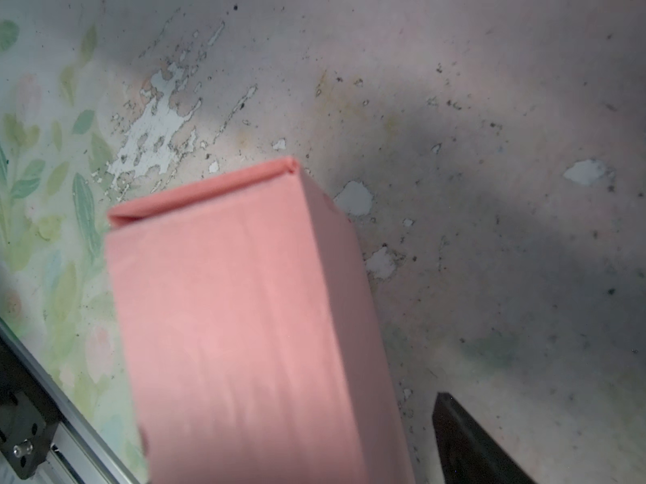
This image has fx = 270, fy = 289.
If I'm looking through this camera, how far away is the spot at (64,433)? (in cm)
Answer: 23.4 cm.
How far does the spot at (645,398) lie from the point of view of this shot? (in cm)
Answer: 10.4 cm.
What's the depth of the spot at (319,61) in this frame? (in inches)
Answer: 6.1 in.
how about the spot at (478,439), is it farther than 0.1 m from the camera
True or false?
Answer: False.
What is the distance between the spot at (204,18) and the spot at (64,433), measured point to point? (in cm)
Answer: 32.4 cm.
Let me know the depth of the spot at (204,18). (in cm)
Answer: 18.3 cm.
